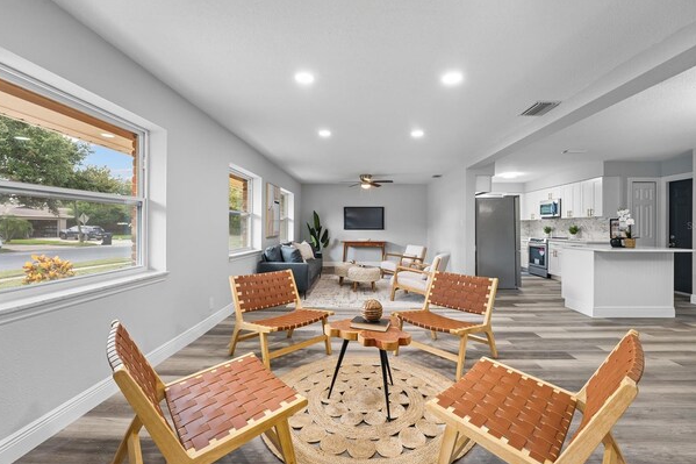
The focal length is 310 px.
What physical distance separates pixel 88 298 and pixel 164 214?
36.7 inches

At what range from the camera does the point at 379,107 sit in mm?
3089

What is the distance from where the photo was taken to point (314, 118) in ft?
11.2

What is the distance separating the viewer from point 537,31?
6.02 feet

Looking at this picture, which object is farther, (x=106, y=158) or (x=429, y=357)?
(x=429, y=357)

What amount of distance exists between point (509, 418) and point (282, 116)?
3.22 m

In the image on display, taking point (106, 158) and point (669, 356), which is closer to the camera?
point (106, 158)

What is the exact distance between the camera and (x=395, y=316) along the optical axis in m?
2.73

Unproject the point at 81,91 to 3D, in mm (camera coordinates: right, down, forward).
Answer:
(-1653, -880, 1946)

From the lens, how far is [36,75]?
174 cm

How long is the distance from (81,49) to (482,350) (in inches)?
150

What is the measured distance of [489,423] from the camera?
124 centimetres

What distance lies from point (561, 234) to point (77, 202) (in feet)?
28.2

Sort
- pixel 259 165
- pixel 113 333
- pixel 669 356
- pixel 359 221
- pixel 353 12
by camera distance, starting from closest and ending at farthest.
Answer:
1. pixel 113 333
2. pixel 353 12
3. pixel 669 356
4. pixel 259 165
5. pixel 359 221

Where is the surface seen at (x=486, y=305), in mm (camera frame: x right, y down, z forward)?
(1195, 625, 2615)

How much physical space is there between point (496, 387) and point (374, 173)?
19.2 ft

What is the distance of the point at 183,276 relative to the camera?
3.00 m

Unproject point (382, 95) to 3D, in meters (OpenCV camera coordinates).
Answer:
(0.33, -1.26, 2.81)

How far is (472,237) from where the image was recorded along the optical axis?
206 inches

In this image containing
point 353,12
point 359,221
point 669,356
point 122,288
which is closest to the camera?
point 353,12

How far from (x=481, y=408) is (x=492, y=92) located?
99.9 inches

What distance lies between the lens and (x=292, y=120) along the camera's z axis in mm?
3476

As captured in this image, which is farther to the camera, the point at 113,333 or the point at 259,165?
the point at 259,165
